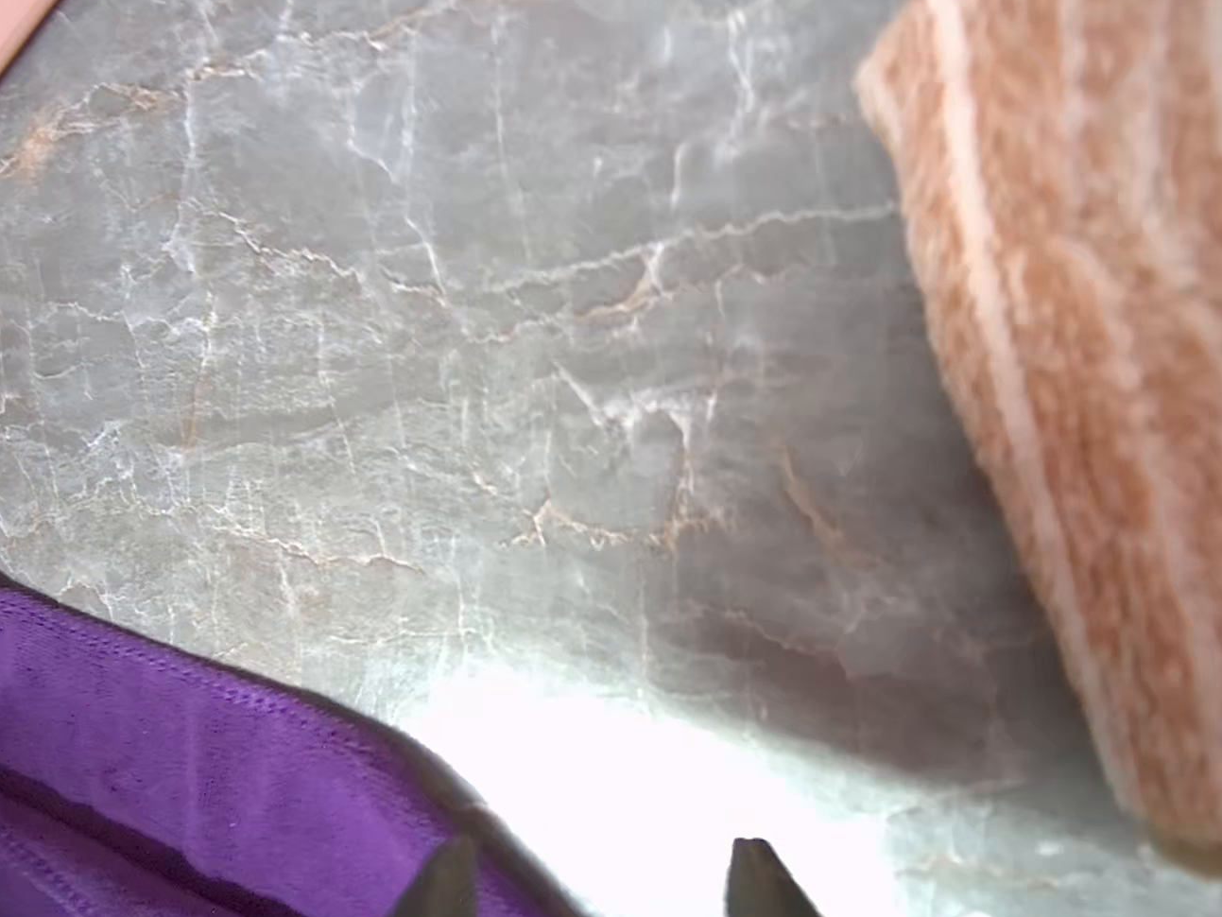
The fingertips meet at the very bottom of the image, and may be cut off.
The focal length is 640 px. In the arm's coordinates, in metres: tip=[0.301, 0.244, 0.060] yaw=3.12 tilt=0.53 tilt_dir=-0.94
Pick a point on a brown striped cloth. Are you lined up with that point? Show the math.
Brown striped cloth: pixel (1199, 152)
Spot straight below the gripper: (672, 752)
Offset right in the picture ~ 0.083 m
Offset up in the picture ~ 0.103 m
Picture right, in the arm's axes = (cos(yaw), sin(yaw)) = (cos(3.12), sin(3.12)) = (-1.000, 0.022)
Picture up, in the arm's axes = (-sin(yaw), cos(yaw)) = (-0.022, -1.000)
Move = offset right * picture right + offset up * picture up = 0.083 * (-1.000, 0.022) + 0.103 * (-0.022, -1.000) = (-0.085, -0.101) m
Target = tip + move = (0.301, 0.244) + (-0.085, -0.101) = (0.216, 0.143) m
Length of the move = sqrt((-0.085)**2 + (-0.101)**2) = 0.132 m
Lined up (within 0.02 m)? 0.132 >= 0.02, so no
